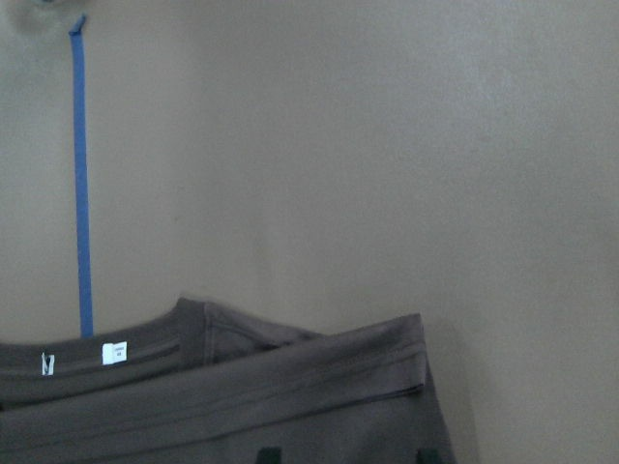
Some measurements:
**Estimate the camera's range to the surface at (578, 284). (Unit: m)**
0.235m, roughly.

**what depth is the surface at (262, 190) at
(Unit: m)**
It's roughly 0.286m from the lens.

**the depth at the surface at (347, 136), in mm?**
I'd say 276mm.

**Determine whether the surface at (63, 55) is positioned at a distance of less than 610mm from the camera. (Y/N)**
Y

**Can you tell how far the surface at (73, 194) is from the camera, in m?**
Looks like 0.322m.

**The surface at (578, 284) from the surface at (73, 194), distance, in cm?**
The distance is about 32.8cm.

